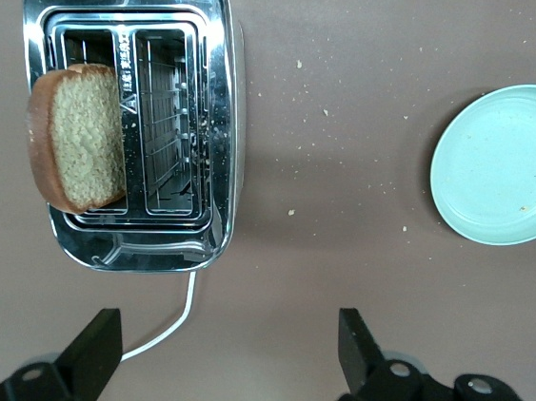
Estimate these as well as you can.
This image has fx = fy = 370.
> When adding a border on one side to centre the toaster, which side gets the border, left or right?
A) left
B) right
A)
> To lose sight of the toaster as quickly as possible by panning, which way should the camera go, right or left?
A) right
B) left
A)
